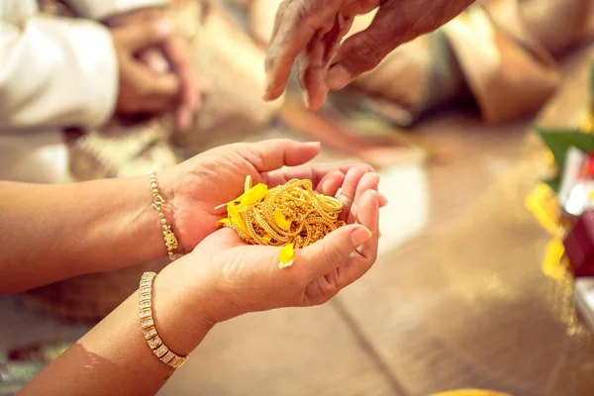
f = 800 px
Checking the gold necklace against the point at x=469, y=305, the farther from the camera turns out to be the point at x=469, y=305.
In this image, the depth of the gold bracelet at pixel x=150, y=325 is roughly 0.586 m.
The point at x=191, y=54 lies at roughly 0.901 m from the camera.
